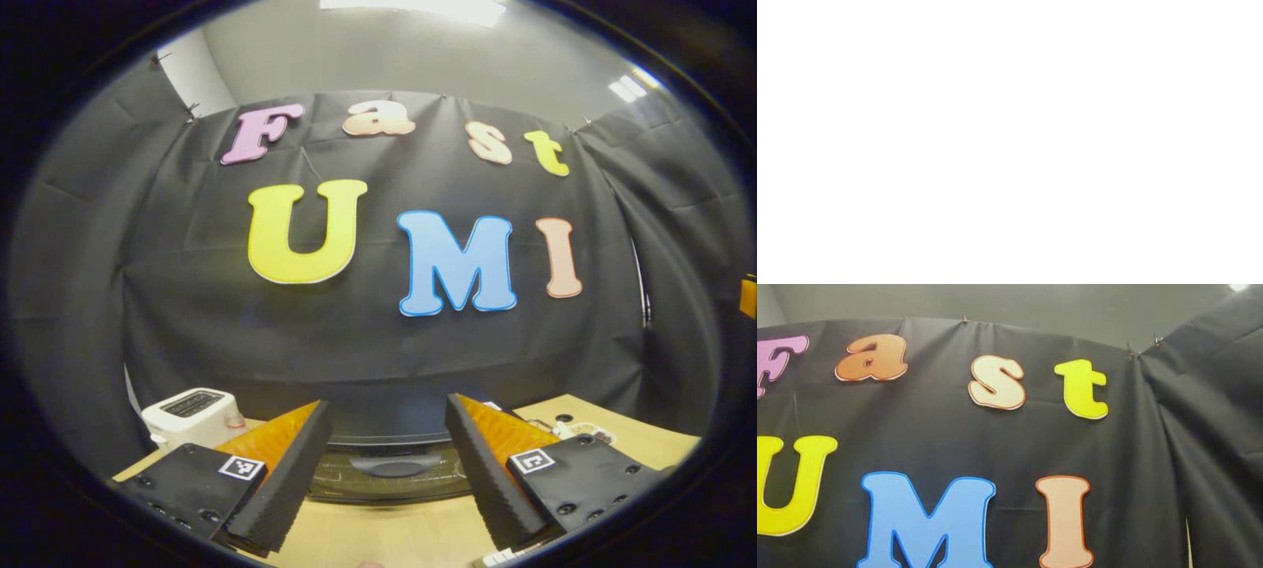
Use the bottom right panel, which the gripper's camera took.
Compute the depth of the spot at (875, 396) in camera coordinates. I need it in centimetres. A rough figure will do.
Depth: 83cm.
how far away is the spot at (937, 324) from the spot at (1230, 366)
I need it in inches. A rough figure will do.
Best guess: 38in.
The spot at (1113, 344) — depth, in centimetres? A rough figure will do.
The depth is 128cm.
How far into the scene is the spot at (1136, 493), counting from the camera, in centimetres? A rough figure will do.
Close to 84cm.
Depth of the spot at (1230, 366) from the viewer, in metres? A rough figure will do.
Estimated at 0.78m.
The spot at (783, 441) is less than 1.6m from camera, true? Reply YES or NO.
YES
